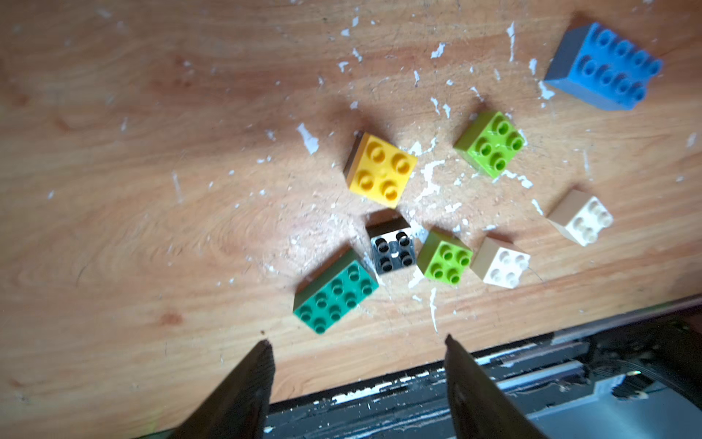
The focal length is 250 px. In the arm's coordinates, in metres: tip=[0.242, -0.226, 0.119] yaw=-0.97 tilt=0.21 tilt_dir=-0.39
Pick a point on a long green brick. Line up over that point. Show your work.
Long green brick: at (344, 284)
Where the gripper would land: (331, 232)
Error right in the image ≈ 0.008 m
Error up in the image ≈ -0.034 m
Image right, in the arm's axes = (cos(yaw), sin(yaw)) = (cos(-0.97), sin(-0.97)) = (0.565, -0.825)
Image up, in the arm's axes = (-sin(yaw), cos(yaw)) = (0.825, 0.565)
Move = error right × image right + error up × image up = 0.008 × (0.565, -0.825) + (-0.034) × (0.825, 0.565) = (-0.024, -0.026) m
Target = tip + move = (0.242, -0.226) + (-0.024, -0.026) = (0.218, -0.252) m
Distance to move = √((-0.024)² + (-0.026)²) = 0.035 m
Lined up before the move (within 0.02 m)? 0.035 ≥ 0.02, so no
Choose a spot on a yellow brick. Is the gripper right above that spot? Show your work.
Yellow brick: at (381, 168)
Where the gripper would land: (331, 232)
Error right in the image ≈ 0.028 m
Error up in the image ≈ 0.053 m
Image right, in the arm's axes = (cos(yaw), sin(yaw)) = (cos(-0.97), sin(-0.97)) = (0.565, -0.825)
Image up, in the arm's axes = (-sin(yaw), cos(yaw)) = (0.825, 0.565)
Move = error right × image right + error up × image up = 0.028 × (0.565, -0.825) + 0.053 × (0.825, 0.565) = (0.060, 0.007) m
Target = tip + move = (0.242, -0.226) + (0.060, 0.007) = (0.302, -0.219) m
Distance to move = √(0.060² + 0.007²) = 0.060 m
Lined up (within 0.02 m)? 0.060 ≥ 0.02, so no
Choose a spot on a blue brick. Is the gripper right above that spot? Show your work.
Blue brick: at (600, 69)
Where the gripper would land: (331, 232)
Error right in the image ≈ 0.181 m
Error up in the image ≈ 0.107 m
Image right, in the arm's axes = (cos(yaw), sin(yaw)) = (cos(-0.97), sin(-0.97)) = (0.565, -0.825)
Image up, in the arm's axes = (-sin(yaw), cos(yaw)) = (0.825, 0.565)
Move = error right × image right + error up × image up = 0.181 × (0.565, -0.825) + 0.107 × (0.825, 0.565) = (0.191, -0.089) m
Target = tip + move = (0.242, -0.226) + (0.191, -0.089) = (0.433, -0.315) m
Distance to move = √(0.191² + (-0.089)²) = 0.211 m
Lined up (within 0.02 m)? 0.211 ≥ 0.02, so no
